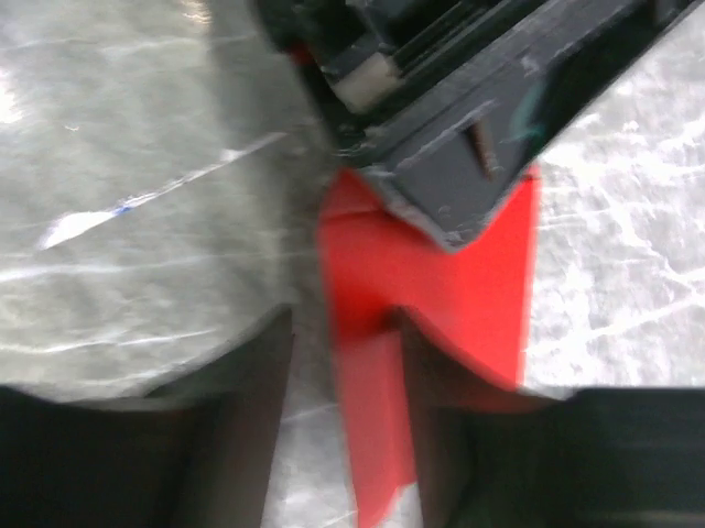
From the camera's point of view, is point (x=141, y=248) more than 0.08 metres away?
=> Yes
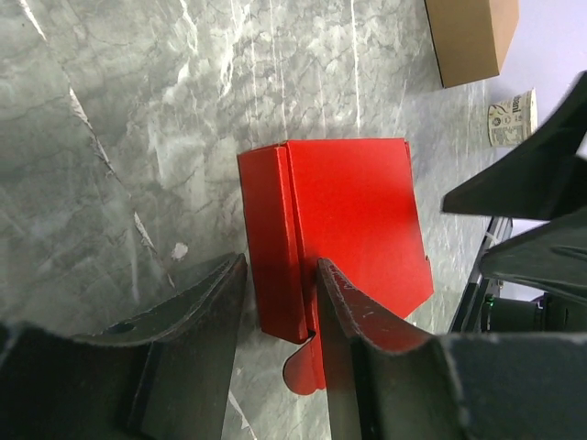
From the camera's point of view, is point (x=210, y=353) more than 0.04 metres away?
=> Yes
